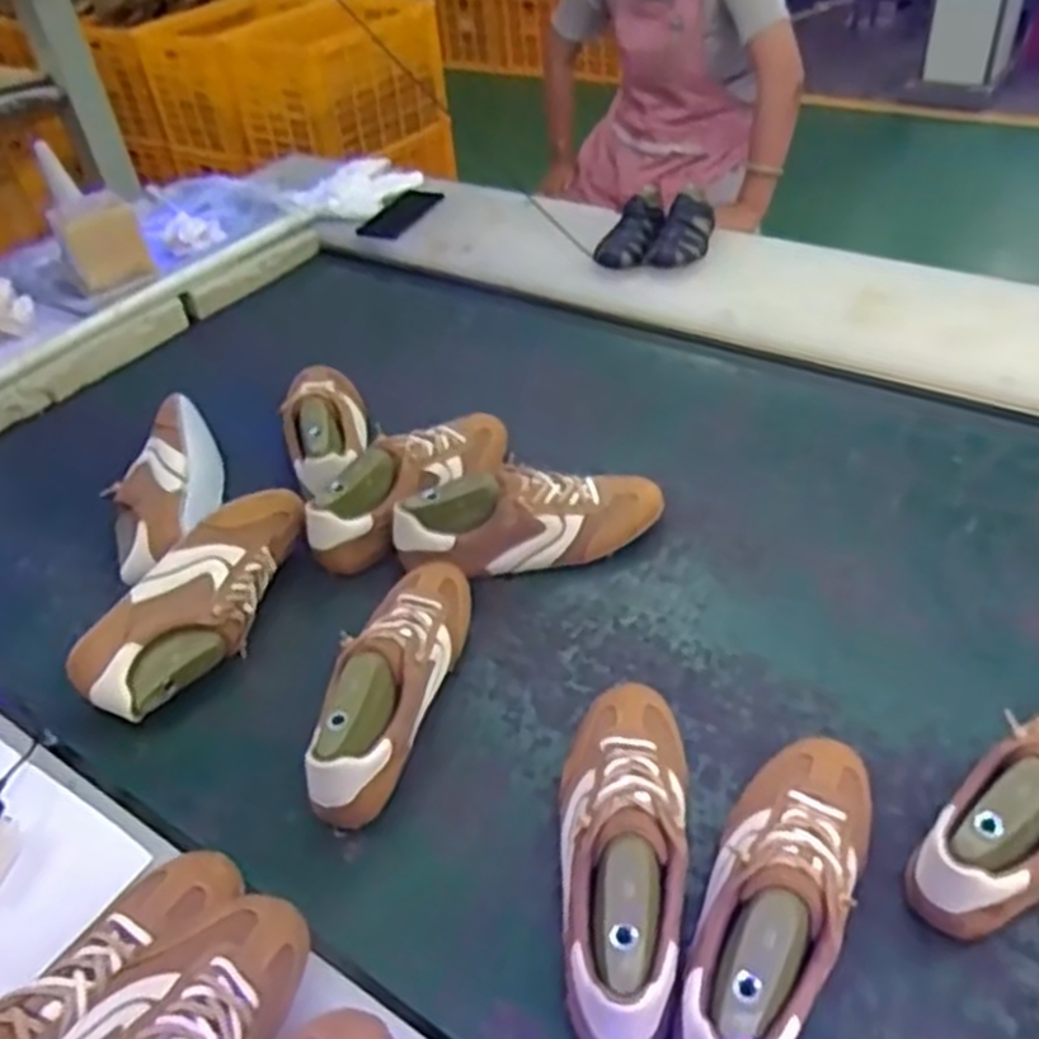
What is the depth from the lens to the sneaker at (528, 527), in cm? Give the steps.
Opposite edges: (392, 531), (664, 503)
Physical size parallel to the image plane ≈ 26.9 cm
Size in the image = √((664 − 392)² + (531 − 503)²) = 273 px
Focal length ≈ 920 px
Depth = focal length × physical size / size in the image = 920 × 26.9 / 273 = 90.7 cm
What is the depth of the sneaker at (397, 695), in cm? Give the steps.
Opposite edges: (445, 561), (319, 818)
Physical size parallel to the image plane ≈ 24.2 cm
Size in the image = √((445 − 319)² + (818 − 561)²) = 286 px
Depth = focal length × physical size / size in the image = 920 × 24.2 / 286 = 77.8 cm
